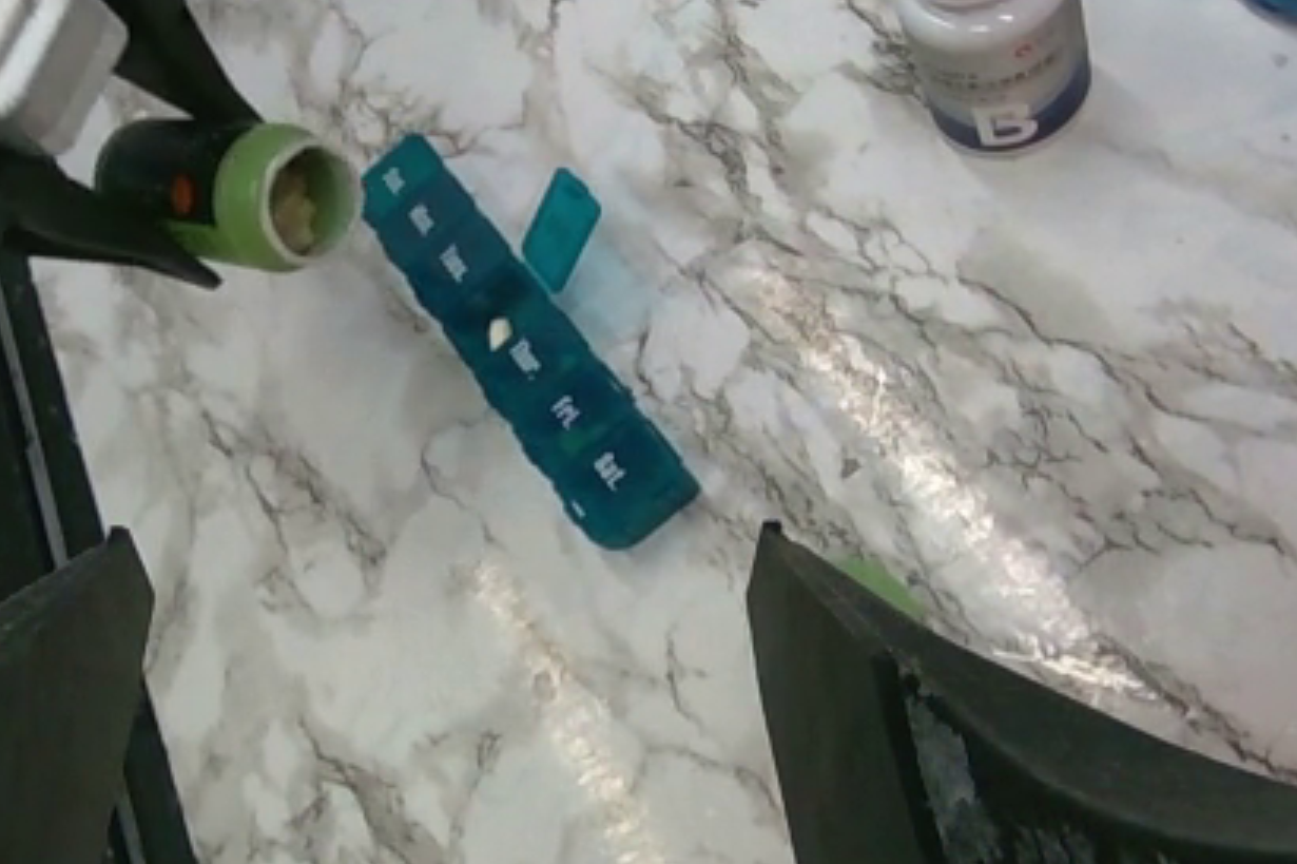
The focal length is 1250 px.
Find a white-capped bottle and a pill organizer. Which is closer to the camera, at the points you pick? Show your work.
White-capped bottle: pixel (988, 4), depth ≈ 34.8 cm
Pill organizer: pixel (608, 463), depth ≈ 40.7 cm
Comparison: 34.8 < 40.7
Closer to the camera: white-capped bottle
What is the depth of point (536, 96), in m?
0.517
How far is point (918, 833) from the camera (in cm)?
9.3
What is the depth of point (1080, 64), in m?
0.380
